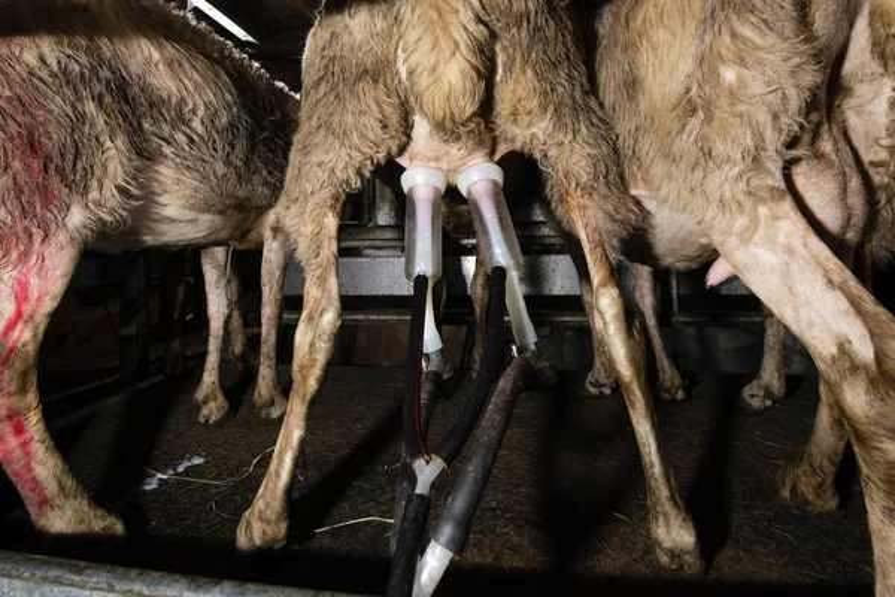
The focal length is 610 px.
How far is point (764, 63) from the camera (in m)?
0.729
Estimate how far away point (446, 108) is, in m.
0.747
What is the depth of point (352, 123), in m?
0.833
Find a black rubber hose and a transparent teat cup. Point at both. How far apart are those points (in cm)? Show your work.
Black rubber hose: pixel (484, 369), depth ≈ 67.2 cm
Transparent teat cup: pixel (422, 223), depth ≈ 81.8 cm
Difference in the image plane ≈ 19.2 cm
Depth difference = 81.8 - 67.2 = 14.6 cm
Straight-line distance = √(difference in the image plane² + depth difference²) = √(19.2² + 14.6²) = 24.1 cm
